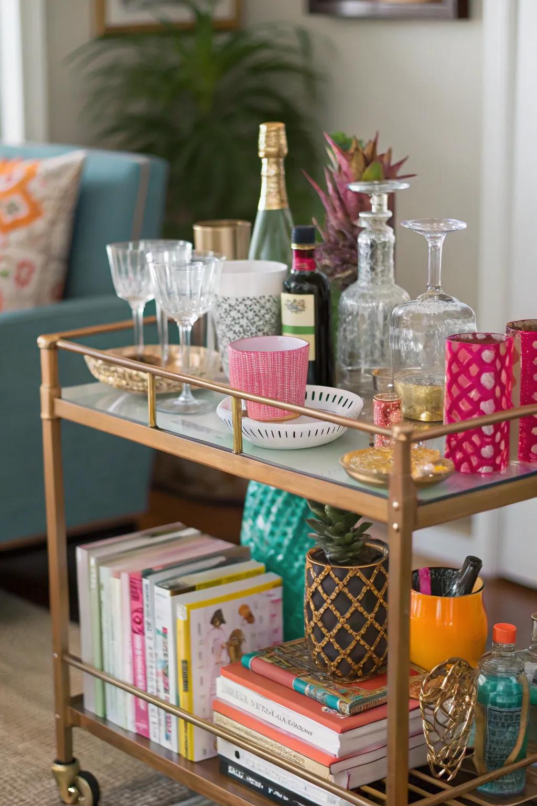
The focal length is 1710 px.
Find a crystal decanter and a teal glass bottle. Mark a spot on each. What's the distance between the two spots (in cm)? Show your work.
Crystal decanter: pixel (369, 293), depth ~ 236.3 cm
Teal glass bottle: pixel (501, 714), depth ~ 220.7 cm
Gap across the image ~ 57.6 cm
Depth gap = 236.3 - 220.7 = 15.6 cm
Distance = sqrt(gap across the image**2 + depth gap**2) = sqrt(57.6**2 + 15.6**2) = 59.7 cm
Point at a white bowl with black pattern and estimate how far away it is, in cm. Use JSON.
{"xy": [299, 425], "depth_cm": 216.4}
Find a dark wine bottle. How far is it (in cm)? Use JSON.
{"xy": [309, 305], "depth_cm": 232.4}
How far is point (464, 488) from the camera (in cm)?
202.1
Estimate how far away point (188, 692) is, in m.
2.404
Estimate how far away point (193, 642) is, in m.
2.387
